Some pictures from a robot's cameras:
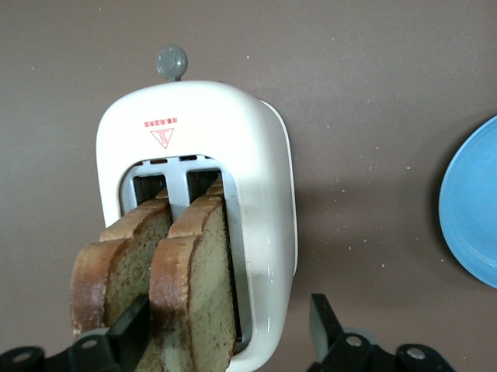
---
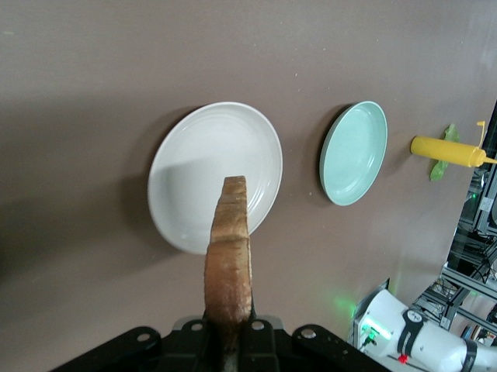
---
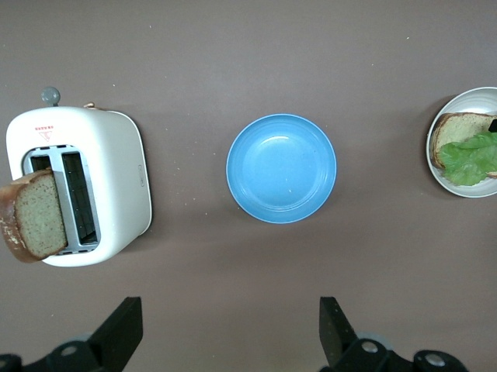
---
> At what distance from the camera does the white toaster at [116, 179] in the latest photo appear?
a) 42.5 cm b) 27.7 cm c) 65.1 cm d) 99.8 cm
a
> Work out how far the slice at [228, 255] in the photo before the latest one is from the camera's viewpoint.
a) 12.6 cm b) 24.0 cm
a
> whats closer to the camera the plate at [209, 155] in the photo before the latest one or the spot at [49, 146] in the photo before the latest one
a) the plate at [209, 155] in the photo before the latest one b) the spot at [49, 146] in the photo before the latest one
b
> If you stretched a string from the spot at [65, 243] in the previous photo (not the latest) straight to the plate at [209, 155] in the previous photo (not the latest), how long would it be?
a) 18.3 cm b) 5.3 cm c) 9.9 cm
a
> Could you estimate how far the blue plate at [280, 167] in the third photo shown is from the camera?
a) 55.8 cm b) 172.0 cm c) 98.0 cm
a
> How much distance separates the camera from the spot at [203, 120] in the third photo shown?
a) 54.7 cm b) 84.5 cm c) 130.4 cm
a
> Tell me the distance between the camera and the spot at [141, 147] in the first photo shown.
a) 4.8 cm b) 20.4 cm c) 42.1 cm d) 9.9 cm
b
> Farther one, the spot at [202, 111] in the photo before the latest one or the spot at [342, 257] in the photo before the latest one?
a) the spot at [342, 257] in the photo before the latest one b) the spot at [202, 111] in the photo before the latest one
a
